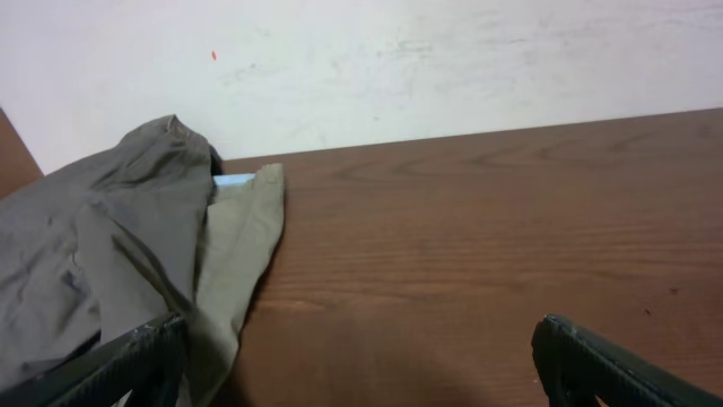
> how far do I still have to push forward to be even with the grey shorts at <102, 260>
(Unit: centimetres)
12.3 cm along the approach axis.
> Where is the grey shorts at <102, 260> left-right relative to the gripper fingers, and how far? (Unit: centimetres)
Estimate: 16.8 cm left.
